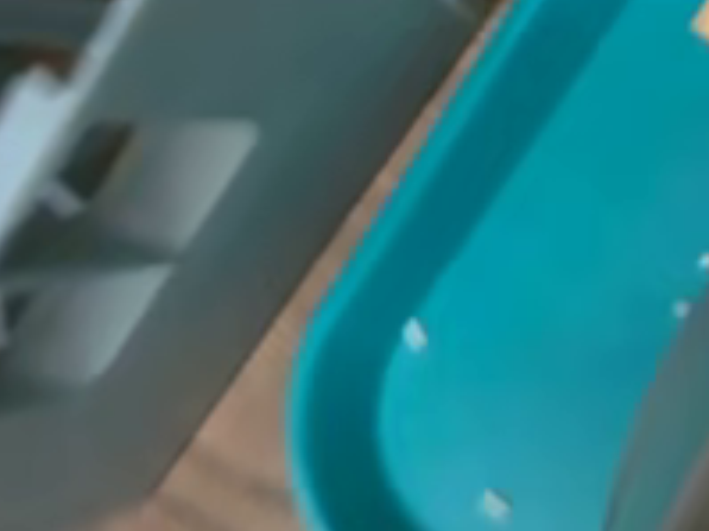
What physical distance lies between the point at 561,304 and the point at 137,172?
3.49 inches

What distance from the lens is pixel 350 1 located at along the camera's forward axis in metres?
0.20

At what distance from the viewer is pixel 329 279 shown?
0.870 ft

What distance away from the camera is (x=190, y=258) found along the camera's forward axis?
0.22 metres

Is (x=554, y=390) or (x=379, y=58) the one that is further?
(x=554, y=390)

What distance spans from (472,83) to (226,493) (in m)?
0.12

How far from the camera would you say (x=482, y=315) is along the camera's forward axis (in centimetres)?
24.8

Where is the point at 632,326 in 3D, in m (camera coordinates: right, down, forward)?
(0.057, 0.013, 0.233)

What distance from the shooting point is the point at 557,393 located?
0.24 metres

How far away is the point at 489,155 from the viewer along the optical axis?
237 millimetres

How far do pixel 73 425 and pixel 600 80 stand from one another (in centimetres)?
12.2

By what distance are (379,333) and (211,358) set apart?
0.04 metres

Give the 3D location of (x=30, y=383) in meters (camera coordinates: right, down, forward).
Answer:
(-0.055, 0.020, 0.220)

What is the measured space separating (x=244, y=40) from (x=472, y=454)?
11.1cm

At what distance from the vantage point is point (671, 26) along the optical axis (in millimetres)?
221

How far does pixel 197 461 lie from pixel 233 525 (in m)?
0.02

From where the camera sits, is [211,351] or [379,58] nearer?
[379,58]

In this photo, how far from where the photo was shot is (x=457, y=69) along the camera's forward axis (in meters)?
0.24

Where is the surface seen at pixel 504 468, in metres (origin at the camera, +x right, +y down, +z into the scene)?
(0.033, 0.044, 0.250)

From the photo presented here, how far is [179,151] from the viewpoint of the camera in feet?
0.68
